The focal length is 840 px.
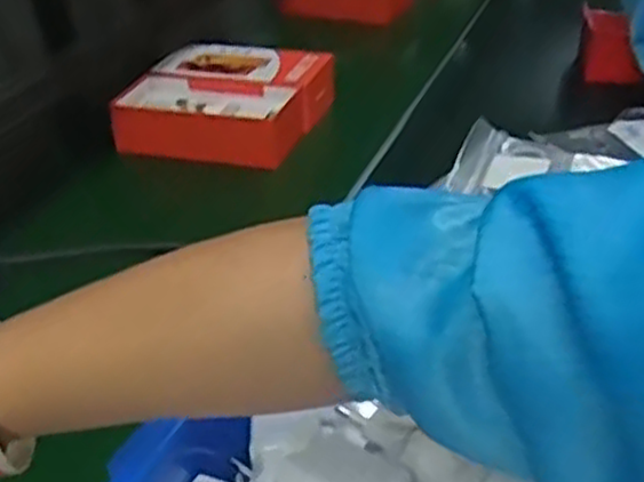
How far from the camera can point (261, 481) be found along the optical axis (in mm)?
401

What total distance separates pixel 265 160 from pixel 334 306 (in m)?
0.52

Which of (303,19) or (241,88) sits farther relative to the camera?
(303,19)

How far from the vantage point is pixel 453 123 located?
3.934ft

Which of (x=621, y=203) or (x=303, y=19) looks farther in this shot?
(x=303, y=19)

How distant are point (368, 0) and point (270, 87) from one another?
14.09 inches

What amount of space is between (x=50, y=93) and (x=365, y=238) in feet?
4.66

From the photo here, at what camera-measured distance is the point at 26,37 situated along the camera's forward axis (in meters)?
1.69

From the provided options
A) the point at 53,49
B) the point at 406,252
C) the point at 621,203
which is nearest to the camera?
the point at 621,203

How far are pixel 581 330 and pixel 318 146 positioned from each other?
2.242 ft

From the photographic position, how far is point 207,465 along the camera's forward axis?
44.3 cm

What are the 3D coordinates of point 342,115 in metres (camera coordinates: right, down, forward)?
(0.033, -0.201, 1.353)

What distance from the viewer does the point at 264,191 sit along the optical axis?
88.8 cm

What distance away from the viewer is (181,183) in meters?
0.92

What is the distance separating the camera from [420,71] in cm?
118.2

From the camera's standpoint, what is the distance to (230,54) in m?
0.91

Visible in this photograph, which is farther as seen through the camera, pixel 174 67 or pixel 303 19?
pixel 303 19

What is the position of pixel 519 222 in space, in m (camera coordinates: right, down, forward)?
(0.061, -0.006, 0.261)

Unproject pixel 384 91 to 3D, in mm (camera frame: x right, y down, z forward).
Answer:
(93, -222, 1253)

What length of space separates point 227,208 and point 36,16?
97.6cm

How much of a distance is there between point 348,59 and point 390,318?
1.04 metres

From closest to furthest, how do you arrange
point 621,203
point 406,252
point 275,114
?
point 621,203 → point 406,252 → point 275,114

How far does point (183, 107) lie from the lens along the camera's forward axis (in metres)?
0.86
